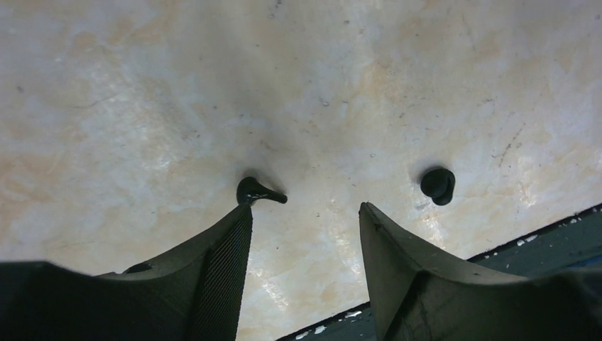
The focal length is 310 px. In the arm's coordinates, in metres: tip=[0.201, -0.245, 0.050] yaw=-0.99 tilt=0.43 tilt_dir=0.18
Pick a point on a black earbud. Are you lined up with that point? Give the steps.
Black earbud: pixel (437, 182)
Going straight down, the gripper lands at: (294, 173)
Gap right in the image ≈ 0.090 m
Gap up in the image ≈ -0.010 m
Image right, in the arm's axes = (cos(yaw), sin(yaw)) = (cos(-0.99), sin(-0.99)) = (0.549, -0.836)
Image up, in the arm's axes = (-sin(yaw), cos(yaw)) = (0.836, 0.549)
Move = gap right × image right + gap up × image up = 0.090 × (0.549, -0.836) + (-0.010) × (0.836, 0.549) = (0.041, -0.081) m
Target = tip + move = (0.201, -0.245) + (0.041, -0.081) = (0.242, -0.326) m
Distance to move = √(0.041² + (-0.081)²) = 0.091 m
Lined up (within 0.02 m)? 0.091 ≥ 0.02, so no
